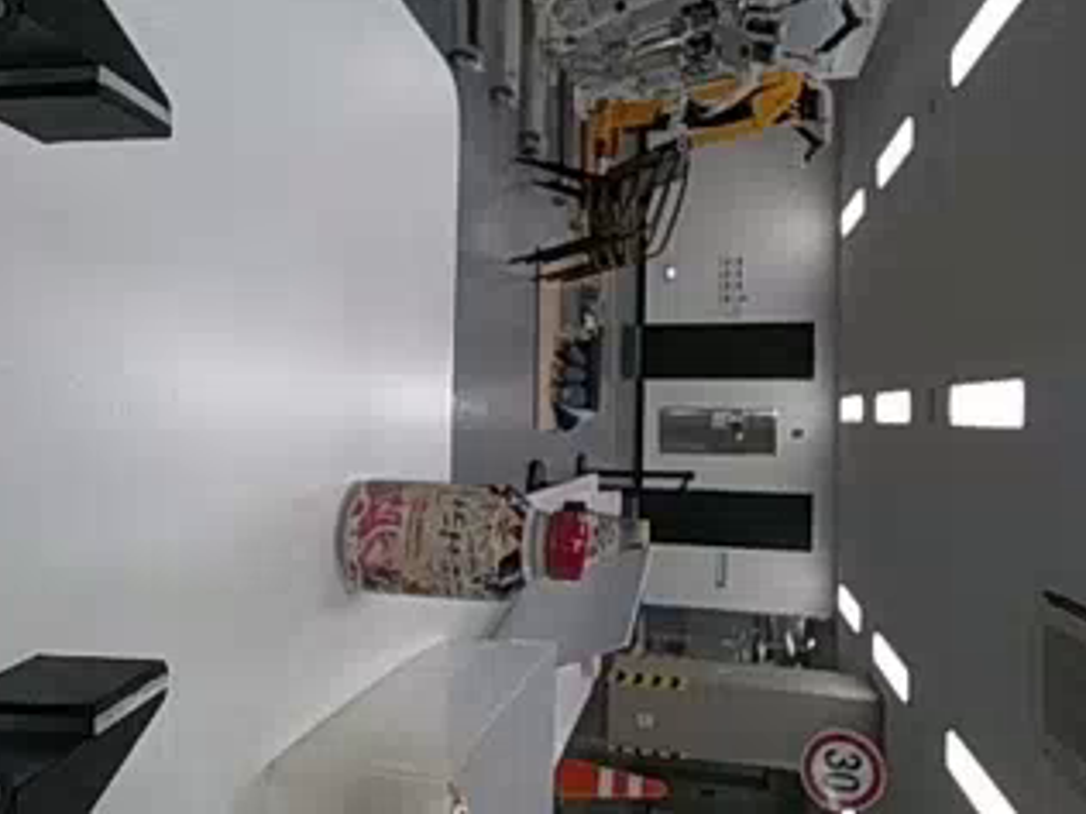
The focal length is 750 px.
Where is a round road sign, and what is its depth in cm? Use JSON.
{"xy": [843, 767], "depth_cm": 430.9}
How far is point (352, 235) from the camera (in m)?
0.436
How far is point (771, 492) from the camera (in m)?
9.507
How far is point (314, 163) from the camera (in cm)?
39.4
